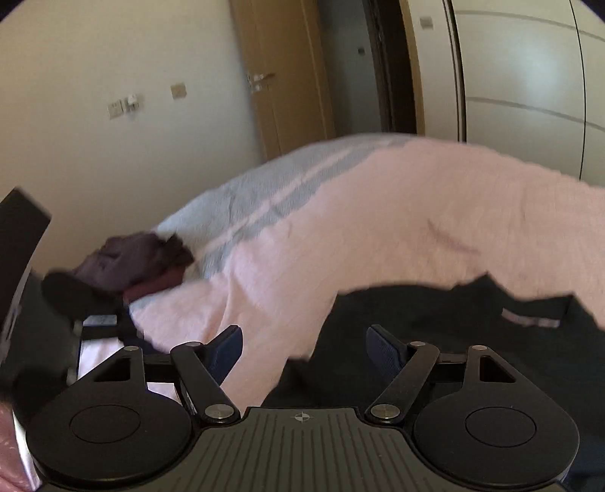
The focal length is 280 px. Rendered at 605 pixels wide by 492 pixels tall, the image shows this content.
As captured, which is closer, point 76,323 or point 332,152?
point 76,323

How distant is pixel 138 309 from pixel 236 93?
4.938 feet

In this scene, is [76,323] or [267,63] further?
[267,63]

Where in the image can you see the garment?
[473,341]

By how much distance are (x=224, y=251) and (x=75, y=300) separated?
367 mm

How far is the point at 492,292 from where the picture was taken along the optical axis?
330mm

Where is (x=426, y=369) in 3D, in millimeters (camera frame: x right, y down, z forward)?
(36, 32, 74)

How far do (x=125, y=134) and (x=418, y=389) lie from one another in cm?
153.3

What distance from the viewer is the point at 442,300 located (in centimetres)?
34.2

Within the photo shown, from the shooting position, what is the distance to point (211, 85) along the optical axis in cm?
131.2

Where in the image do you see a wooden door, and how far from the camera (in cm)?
(287, 83), 163.3 cm

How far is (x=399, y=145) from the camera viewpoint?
87.5 centimetres

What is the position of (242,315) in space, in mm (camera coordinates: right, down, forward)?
(-92, 76, 388)

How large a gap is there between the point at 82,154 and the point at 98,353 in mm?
1179

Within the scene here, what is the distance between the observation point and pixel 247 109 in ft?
5.001

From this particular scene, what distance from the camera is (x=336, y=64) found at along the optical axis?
2137mm

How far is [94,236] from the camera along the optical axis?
1.117 m

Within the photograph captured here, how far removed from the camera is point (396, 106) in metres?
2.156

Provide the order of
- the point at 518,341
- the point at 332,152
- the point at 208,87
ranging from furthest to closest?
the point at 208,87 > the point at 332,152 > the point at 518,341
